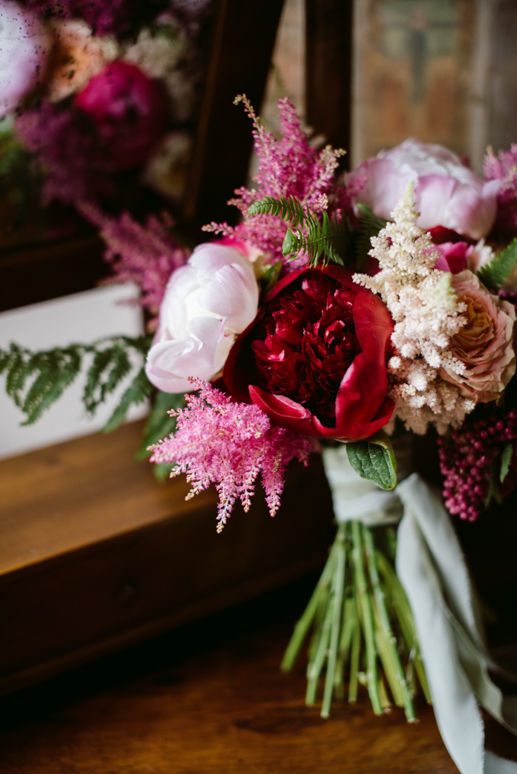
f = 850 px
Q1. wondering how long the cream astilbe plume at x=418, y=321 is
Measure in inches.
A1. About 5.5 inches, I think.

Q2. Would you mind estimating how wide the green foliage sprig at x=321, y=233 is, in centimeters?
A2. Just about 3.3 centimeters.

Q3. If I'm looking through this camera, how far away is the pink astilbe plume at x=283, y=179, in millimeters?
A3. Maybe 520 millimeters.

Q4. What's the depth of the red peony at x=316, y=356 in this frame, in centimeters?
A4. Roughly 48.1 centimeters.

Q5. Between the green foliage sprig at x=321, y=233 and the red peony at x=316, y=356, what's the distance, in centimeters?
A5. ~7.4 centimeters

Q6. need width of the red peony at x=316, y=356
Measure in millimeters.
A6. 96 millimeters

